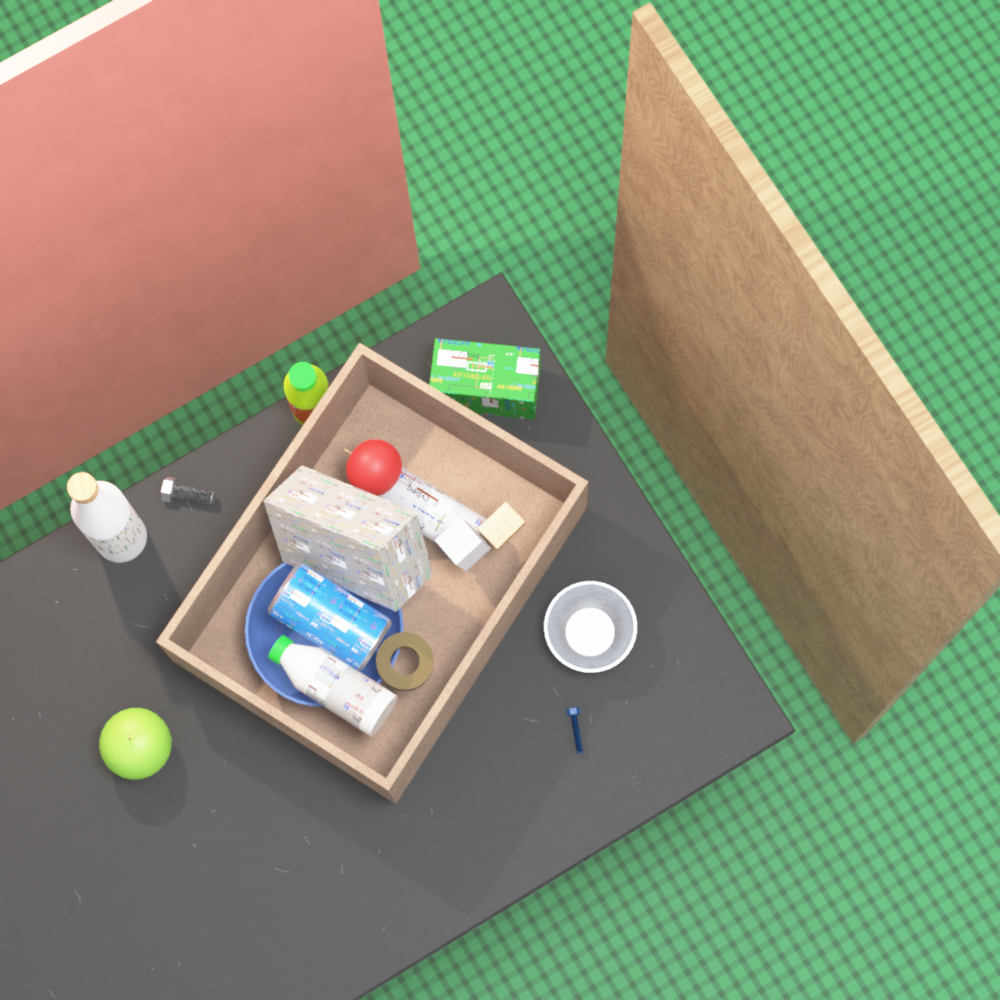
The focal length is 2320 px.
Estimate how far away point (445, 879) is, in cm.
255.8
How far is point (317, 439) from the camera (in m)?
2.616
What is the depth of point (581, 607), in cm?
262.4
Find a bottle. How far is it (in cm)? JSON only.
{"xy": [335, 684], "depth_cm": 249.5}
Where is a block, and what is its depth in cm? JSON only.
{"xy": [501, 526], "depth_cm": 257.6}
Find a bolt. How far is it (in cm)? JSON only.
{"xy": [184, 492], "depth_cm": 265.3}
